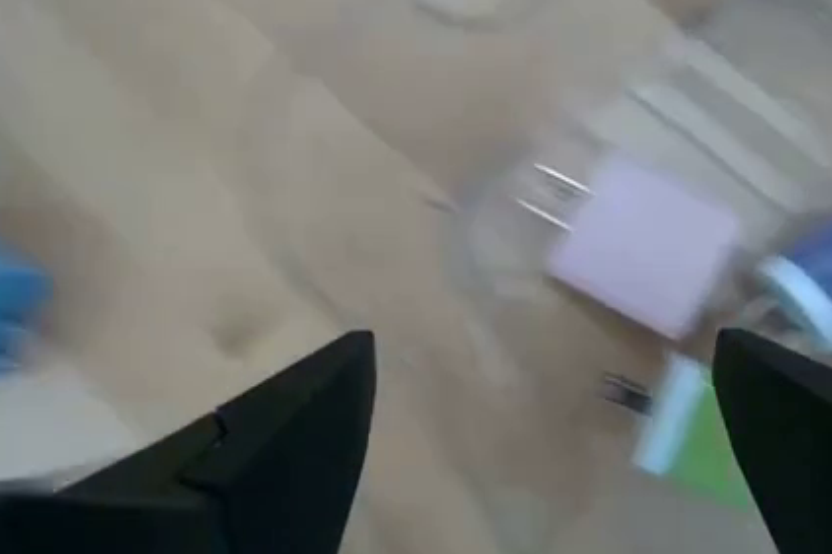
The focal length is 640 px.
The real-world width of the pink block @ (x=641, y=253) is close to 0.04 m.
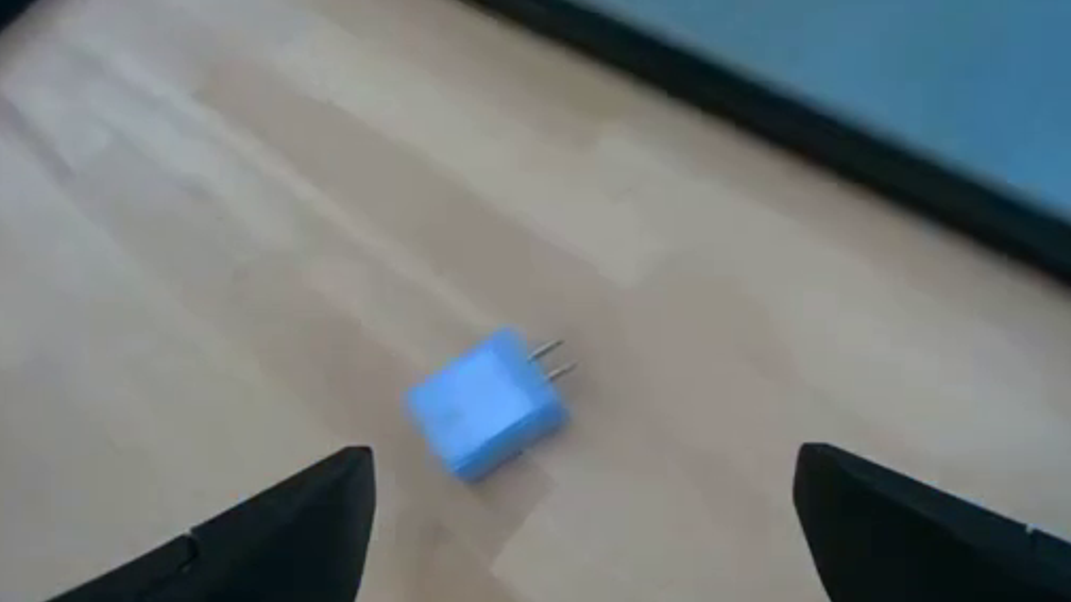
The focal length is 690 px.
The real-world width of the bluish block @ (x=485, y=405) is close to 0.06 m.
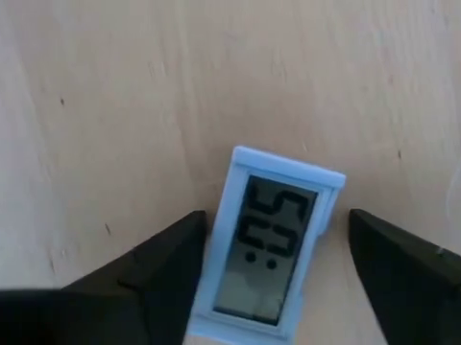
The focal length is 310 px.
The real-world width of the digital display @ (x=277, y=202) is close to 0.02 m.
